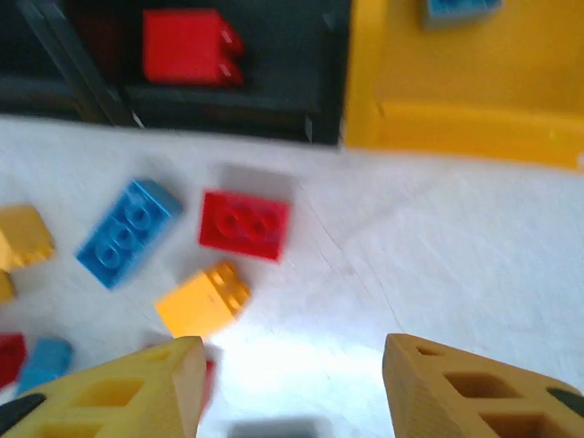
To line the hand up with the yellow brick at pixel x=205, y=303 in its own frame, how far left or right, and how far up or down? 4.7 cm left and 5.5 cm down.
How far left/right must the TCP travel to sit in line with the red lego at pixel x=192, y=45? 4.9 cm left.
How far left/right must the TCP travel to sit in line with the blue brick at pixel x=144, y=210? 8.4 cm left.
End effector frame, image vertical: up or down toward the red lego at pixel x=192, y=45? Up.
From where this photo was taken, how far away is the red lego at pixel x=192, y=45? 17.5 cm.
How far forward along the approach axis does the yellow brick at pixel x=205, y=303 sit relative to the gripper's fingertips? 8.7 cm.
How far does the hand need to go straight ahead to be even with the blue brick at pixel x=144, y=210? 11.8 cm.
